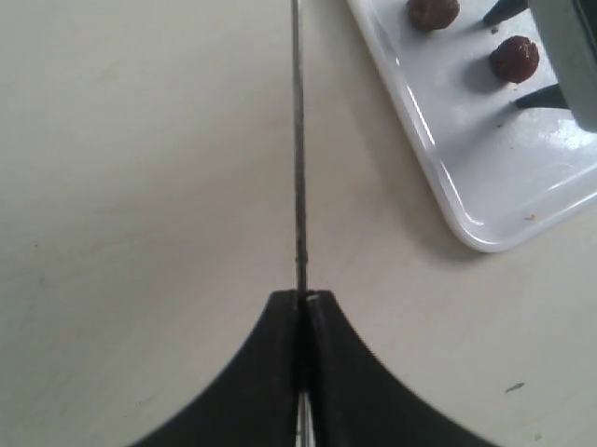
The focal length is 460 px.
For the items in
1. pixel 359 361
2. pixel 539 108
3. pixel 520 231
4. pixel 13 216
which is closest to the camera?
pixel 359 361

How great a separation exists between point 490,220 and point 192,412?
249 millimetres

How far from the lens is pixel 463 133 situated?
0.28 meters

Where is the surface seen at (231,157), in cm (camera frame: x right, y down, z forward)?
(-3.5, -2.4, 24.4)

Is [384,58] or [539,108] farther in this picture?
[539,108]

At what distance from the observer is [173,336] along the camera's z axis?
22.5 cm

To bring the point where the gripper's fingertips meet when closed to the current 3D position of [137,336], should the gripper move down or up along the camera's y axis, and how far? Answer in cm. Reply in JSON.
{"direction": "down", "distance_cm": 3.2}

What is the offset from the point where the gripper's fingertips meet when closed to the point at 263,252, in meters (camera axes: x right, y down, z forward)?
(-0.019, -0.005, 0.122)

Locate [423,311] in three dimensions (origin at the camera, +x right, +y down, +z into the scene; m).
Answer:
(0.071, 0.062, 0.261)

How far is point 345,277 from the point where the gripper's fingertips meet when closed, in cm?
13.4

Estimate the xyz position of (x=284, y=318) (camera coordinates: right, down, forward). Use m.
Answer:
(-0.003, 0.025, 0.098)

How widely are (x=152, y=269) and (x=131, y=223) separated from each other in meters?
0.03

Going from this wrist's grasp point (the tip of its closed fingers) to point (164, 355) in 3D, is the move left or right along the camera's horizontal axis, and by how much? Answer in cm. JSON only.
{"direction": "left", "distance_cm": 6.5}

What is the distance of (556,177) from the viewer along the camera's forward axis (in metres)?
0.30

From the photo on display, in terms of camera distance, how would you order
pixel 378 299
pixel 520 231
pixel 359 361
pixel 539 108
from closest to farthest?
pixel 359 361, pixel 378 299, pixel 520 231, pixel 539 108

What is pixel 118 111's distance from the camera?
0.23 m

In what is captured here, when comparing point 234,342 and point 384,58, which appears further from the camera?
point 384,58

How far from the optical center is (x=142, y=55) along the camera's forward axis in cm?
24.0

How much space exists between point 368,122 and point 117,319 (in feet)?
0.56

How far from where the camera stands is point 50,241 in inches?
8.54

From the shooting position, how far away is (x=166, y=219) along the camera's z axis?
0.759 ft

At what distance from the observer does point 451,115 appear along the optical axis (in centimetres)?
28.0

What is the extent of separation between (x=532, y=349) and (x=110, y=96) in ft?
0.91

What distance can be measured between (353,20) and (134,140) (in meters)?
0.14

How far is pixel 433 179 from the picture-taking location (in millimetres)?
265

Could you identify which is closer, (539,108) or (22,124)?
(22,124)

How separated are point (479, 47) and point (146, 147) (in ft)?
0.70
